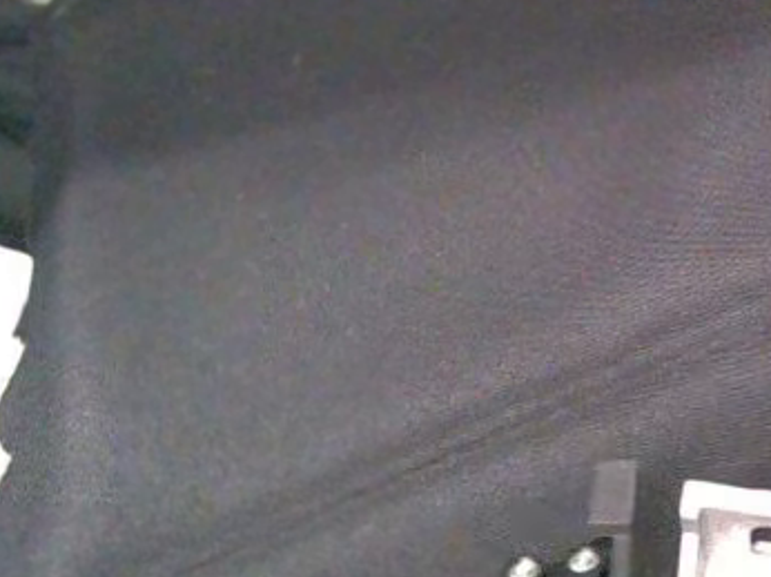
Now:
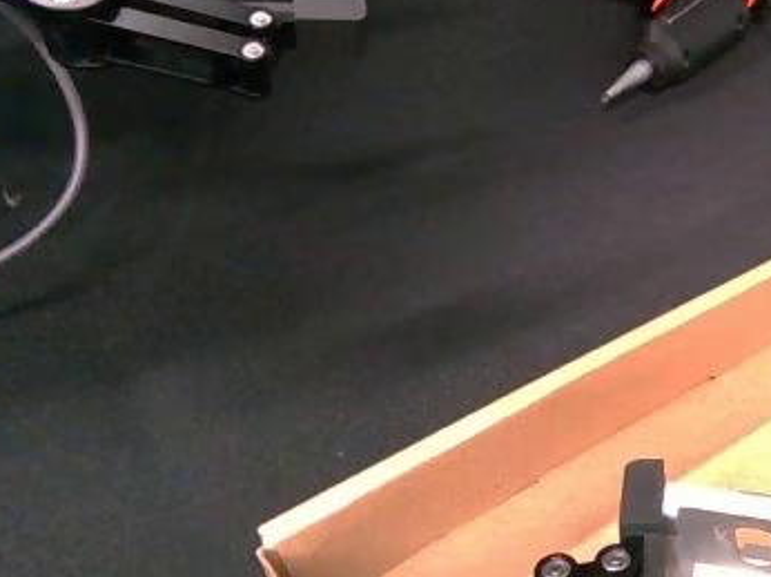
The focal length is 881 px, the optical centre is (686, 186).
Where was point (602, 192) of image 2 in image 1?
out of view
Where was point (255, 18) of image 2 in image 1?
out of view
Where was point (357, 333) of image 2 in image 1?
out of view
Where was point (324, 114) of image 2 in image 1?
out of view
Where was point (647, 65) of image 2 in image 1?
out of view
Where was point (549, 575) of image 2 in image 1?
on the gripper
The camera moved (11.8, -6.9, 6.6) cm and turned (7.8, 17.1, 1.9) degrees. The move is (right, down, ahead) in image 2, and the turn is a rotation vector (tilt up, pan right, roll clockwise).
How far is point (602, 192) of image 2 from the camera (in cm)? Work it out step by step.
Match in image 1: out of view, so can't triangulate
Estimated depth ≈ 33.5 cm
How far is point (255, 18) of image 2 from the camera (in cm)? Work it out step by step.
Match in image 1: out of view, so can't triangulate
Estimated depth ≈ 22.5 cm
